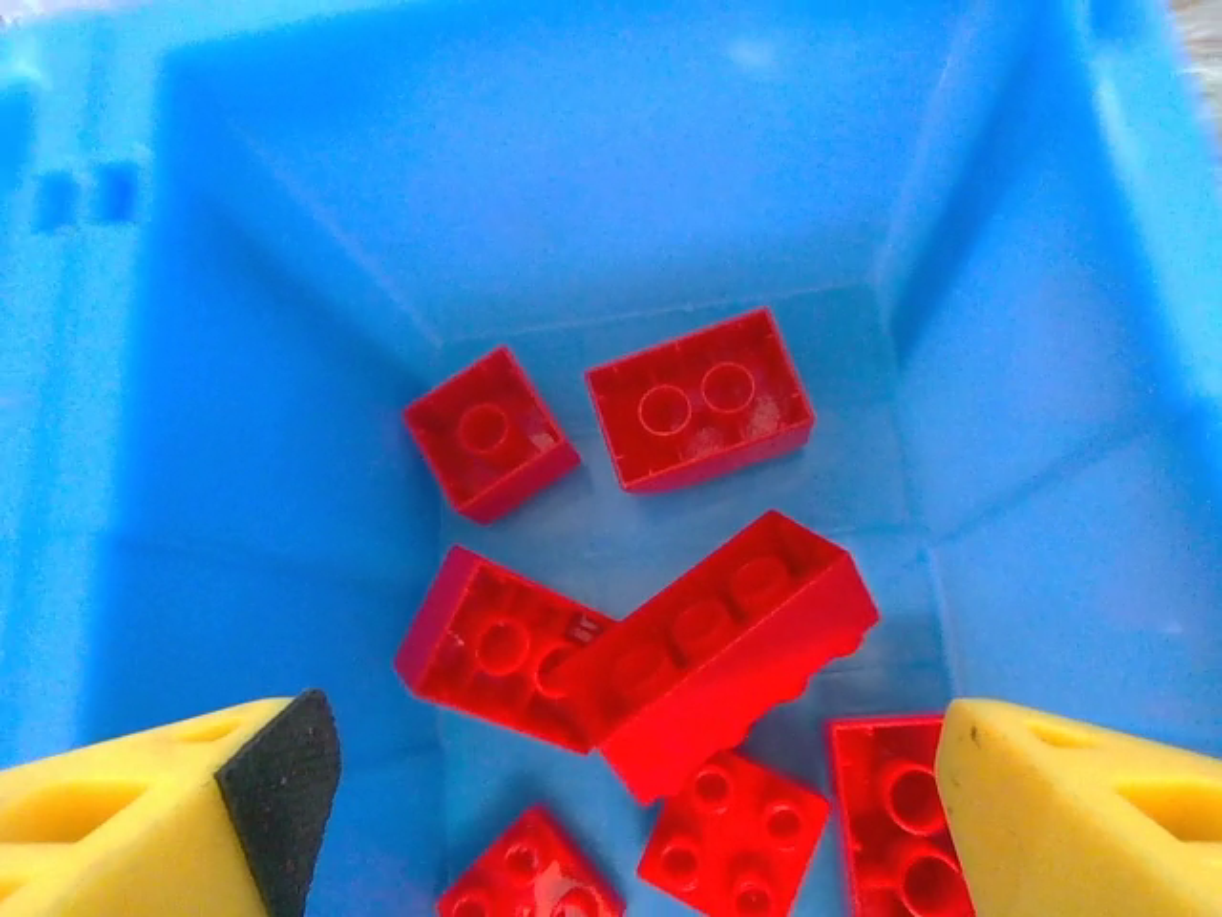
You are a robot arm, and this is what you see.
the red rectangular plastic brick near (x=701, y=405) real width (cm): 4.7
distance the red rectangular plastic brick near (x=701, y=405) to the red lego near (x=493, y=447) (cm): 5.2
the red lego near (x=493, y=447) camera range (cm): 18.4
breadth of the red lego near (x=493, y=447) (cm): 3.2
